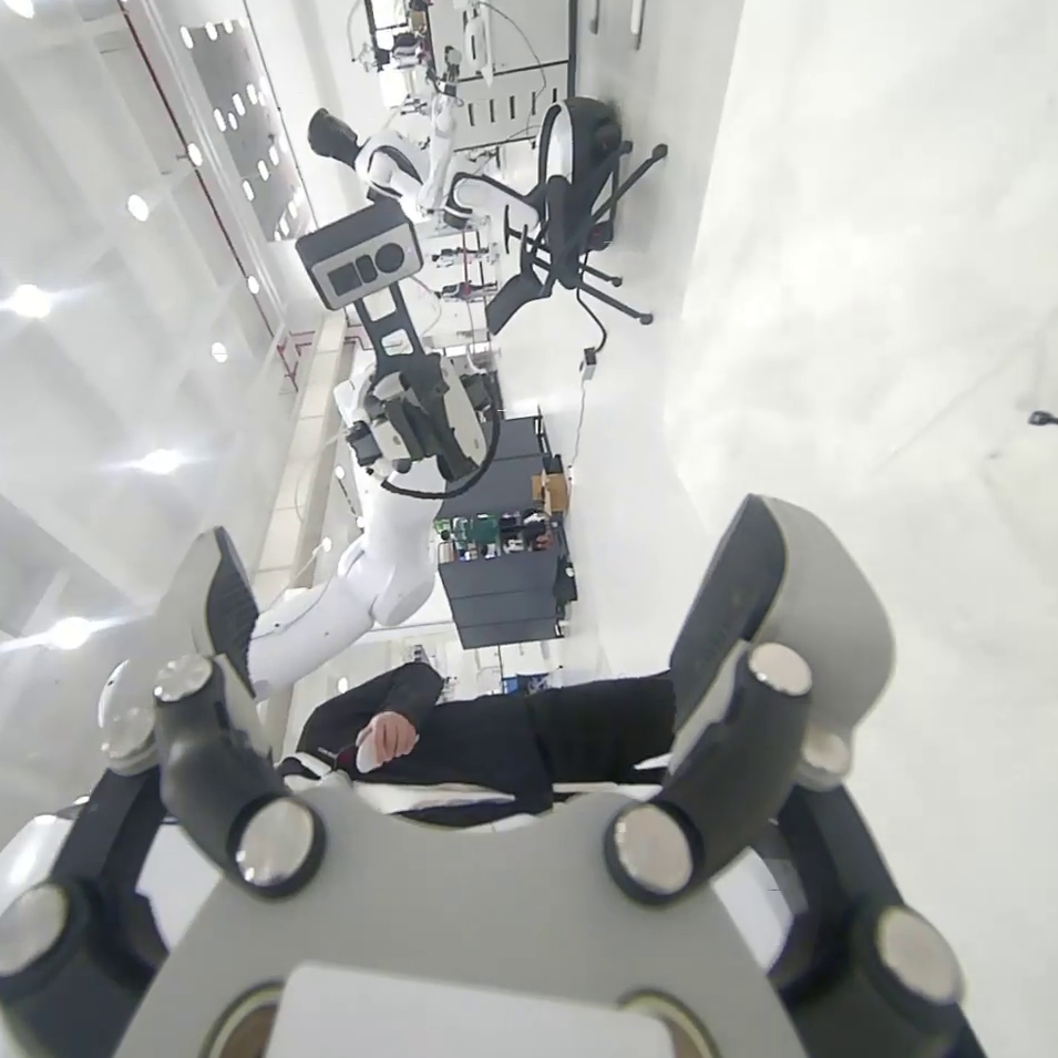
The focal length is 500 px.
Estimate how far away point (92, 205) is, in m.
4.39
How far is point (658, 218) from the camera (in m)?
2.07
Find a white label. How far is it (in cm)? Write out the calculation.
Location: (360, 1043)
Endpoints: (270, 1040), (670, 1040)
Size in pixels = 670 - 270 = 400 px
Physical size ≈ 3.7 cm
Depth = focal length * physical size / size in pixels = 500 * 3.7 / 400 = 4.6 cm
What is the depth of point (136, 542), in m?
4.53
